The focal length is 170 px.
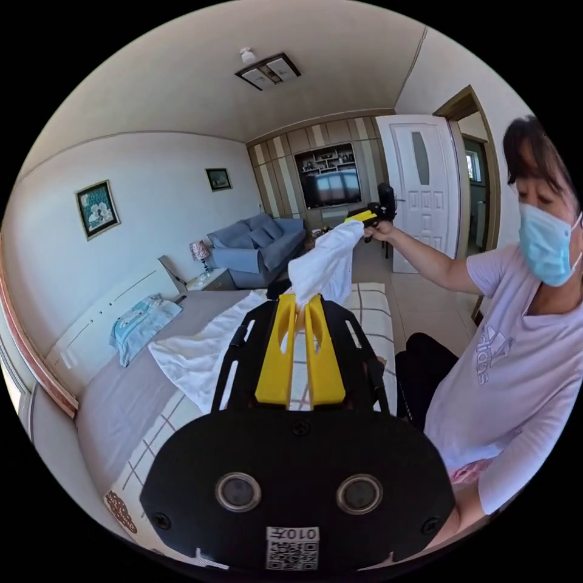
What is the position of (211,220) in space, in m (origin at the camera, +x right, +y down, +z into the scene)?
(-1.365, -1.281, 2.476)

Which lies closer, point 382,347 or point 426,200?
point 382,347

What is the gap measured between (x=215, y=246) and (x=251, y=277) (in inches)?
31.49

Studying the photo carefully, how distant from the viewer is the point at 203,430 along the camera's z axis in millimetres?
43

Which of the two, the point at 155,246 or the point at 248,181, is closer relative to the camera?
the point at 155,246

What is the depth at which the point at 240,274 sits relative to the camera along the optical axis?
7.680ft

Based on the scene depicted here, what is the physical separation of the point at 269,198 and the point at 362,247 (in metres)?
2.455

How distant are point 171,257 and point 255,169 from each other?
300.5 centimetres

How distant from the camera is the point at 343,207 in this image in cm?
337.8

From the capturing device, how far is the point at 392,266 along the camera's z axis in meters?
2.230

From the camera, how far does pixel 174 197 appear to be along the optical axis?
1.816 meters

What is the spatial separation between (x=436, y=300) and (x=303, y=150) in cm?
373.9

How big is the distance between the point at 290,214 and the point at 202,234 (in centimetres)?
225.3

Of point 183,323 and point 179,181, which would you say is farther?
point 179,181

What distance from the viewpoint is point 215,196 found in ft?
8.232

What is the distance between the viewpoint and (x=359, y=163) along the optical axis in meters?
2.734

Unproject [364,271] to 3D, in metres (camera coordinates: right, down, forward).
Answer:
(1.093, -0.393, 2.467)

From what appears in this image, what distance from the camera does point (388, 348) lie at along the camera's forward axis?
2.295ft

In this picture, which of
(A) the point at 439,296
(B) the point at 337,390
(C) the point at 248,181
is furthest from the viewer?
(C) the point at 248,181

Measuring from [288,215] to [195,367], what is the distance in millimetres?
3884

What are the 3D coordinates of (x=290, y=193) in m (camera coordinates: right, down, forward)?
(-0.062, -2.412, 3.544)

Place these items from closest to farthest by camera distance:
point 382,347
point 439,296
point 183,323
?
1. point 382,347
2. point 183,323
3. point 439,296

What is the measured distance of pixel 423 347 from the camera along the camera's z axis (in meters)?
0.652
